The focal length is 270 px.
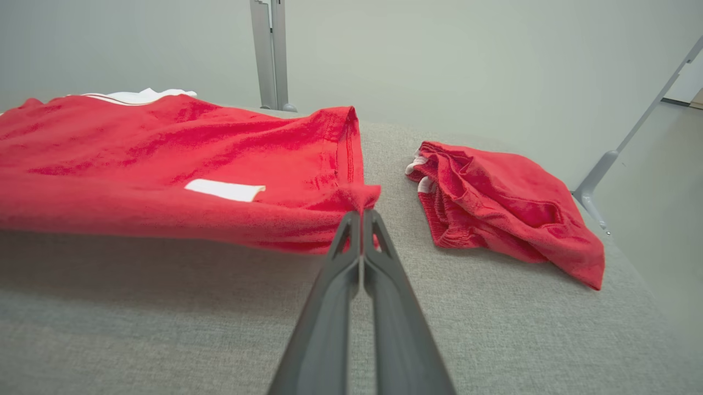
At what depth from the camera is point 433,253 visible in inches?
8.68

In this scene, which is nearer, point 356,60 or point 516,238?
point 516,238

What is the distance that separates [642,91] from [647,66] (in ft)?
0.220

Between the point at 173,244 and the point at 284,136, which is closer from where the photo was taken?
the point at 173,244

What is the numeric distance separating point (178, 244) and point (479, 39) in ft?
2.333

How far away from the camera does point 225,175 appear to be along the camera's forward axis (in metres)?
0.243

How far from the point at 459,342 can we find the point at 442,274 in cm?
4.9

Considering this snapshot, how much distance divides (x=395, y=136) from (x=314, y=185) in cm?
18.5

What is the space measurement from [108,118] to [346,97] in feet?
1.724

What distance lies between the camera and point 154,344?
5.96 inches

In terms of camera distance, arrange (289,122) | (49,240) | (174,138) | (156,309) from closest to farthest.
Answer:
1. (156,309)
2. (49,240)
3. (174,138)
4. (289,122)

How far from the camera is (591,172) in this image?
805 mm

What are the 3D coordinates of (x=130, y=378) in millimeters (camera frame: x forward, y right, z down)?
(139, -118, 99)

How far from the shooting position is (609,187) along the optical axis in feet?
2.645

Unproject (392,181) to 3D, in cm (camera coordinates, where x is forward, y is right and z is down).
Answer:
(28.9, 4.6, -1.5)

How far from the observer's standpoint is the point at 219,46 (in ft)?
2.092

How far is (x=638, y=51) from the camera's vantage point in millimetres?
591

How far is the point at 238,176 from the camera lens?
24.3 centimetres

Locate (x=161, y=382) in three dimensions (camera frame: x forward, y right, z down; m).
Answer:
(0.140, -0.101, 0.100)

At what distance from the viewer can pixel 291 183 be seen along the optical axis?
241 millimetres

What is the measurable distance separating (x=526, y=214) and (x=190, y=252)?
25.7cm

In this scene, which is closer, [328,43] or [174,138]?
[174,138]

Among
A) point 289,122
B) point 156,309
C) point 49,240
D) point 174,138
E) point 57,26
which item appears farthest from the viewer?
point 57,26
